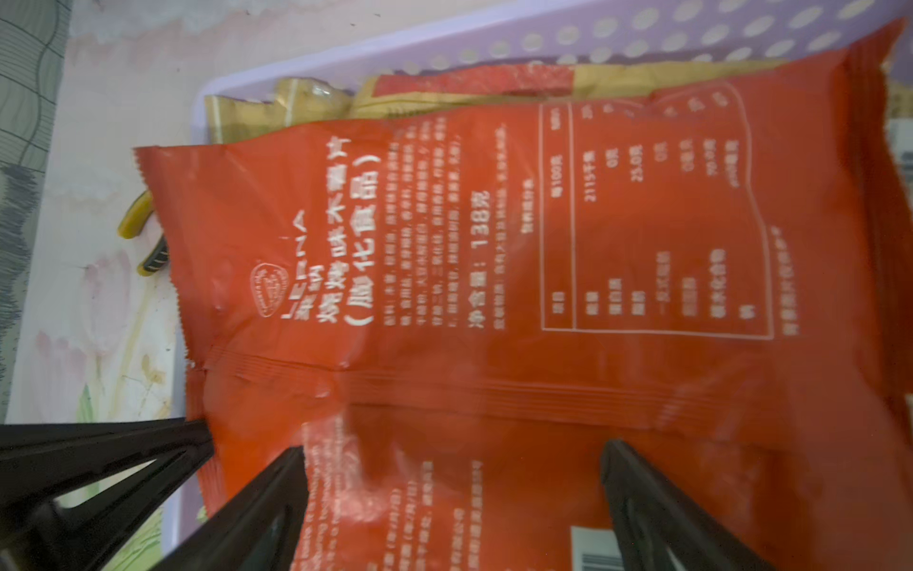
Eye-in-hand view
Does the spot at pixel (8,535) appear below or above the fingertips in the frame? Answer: below
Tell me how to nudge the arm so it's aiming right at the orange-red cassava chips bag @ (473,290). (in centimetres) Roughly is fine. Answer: right 1 centimetre, up 3 centimetres
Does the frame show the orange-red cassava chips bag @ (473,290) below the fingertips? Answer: no
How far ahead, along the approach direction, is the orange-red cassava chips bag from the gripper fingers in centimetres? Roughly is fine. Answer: 4 centimetres
